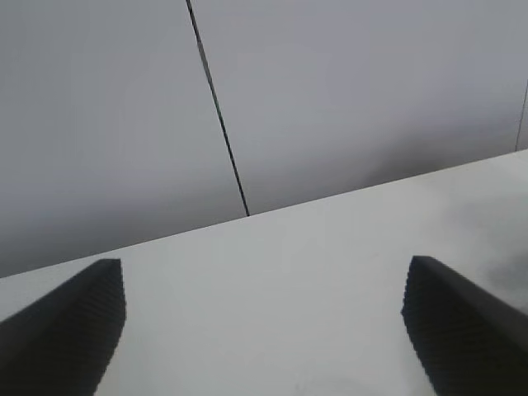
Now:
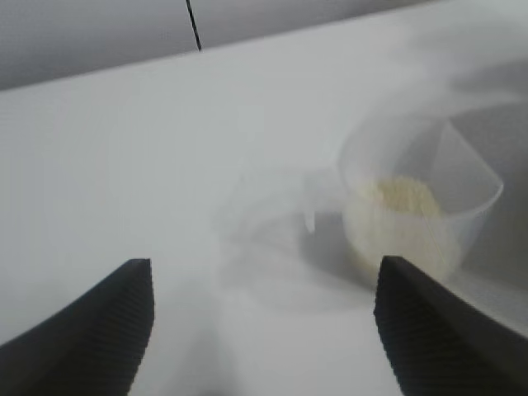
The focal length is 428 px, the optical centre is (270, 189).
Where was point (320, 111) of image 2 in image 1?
[368, 297]
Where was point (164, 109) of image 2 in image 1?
[222, 284]
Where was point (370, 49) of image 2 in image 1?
[411, 221]
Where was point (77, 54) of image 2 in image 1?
[143, 215]
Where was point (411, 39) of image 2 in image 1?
[449, 211]
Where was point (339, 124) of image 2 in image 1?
[388, 315]
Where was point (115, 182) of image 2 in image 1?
[180, 375]
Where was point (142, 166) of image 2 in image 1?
[205, 356]
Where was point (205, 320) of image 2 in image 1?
out of view
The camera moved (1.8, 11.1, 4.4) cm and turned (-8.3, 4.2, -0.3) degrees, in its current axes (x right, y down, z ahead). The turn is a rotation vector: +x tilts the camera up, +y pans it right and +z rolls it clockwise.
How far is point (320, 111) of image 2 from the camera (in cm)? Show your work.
In image 1: (368, 297)
Lens distortion: small
Without the rotation = (368, 297) rotated by (8.3, -4.2, 0.3) degrees = (333, 232)
Shift in y = 232 - 111 = 121 px
Pixels from centre = 232 - 189 = 43 px
Depth = (focal length · move down - pixels from centre · move ahead) / shift = (428 · 11.1 - 43 · 4.4) / 121 = (4750.8 - 189.2) / 121 = 4561.6 / 121 = 37.7 cm
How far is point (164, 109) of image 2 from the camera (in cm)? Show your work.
In image 1: (222, 284)
Lens distortion: small
Without the rotation = (222, 284) rotated by (8.3, -4.2, 0.3) degrees = (191, 221)
Shift in y = 221 - 109 = 112 px
Pixels from centre = 221 - 189 = 32 px
Depth = (focal length · move down - pixels from centre · move ahead) / shift = (428 · 11.1 - 32 · 4.4) / 112 = (4750.8 - 140.8) / 112 = 4610 / 112 = 41.2 cm
